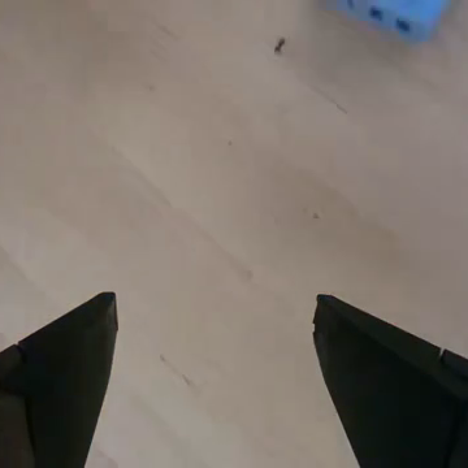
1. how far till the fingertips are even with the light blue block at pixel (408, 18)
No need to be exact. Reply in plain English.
Close to 45 millimeters.
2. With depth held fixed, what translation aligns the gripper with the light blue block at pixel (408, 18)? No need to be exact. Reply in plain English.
Translate 61 millimeters to the right and 75 millimeters up.
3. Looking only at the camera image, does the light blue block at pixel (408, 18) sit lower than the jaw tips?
No.
